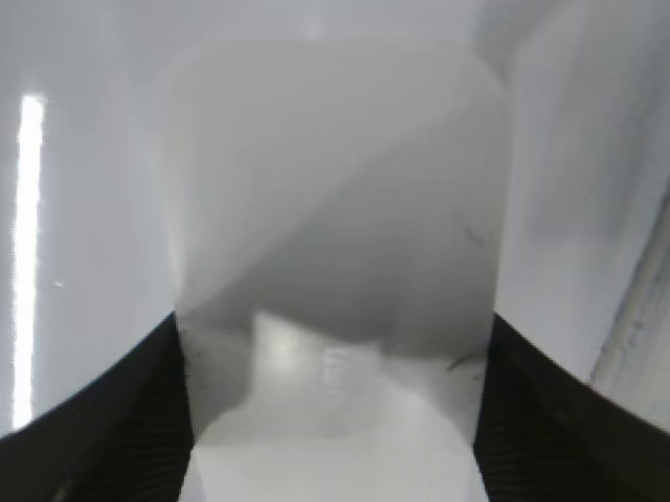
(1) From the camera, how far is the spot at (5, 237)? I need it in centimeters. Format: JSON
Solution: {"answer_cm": 23.1}
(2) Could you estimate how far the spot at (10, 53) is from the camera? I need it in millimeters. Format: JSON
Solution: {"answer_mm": 211}
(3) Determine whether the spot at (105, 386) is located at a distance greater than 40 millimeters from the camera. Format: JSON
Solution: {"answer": true}
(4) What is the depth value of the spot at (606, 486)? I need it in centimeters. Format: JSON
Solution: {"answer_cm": 6.4}
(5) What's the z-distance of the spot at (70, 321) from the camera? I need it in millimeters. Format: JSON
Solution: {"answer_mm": 240}
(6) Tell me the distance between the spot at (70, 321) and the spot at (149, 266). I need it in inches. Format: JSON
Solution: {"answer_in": 1.9}
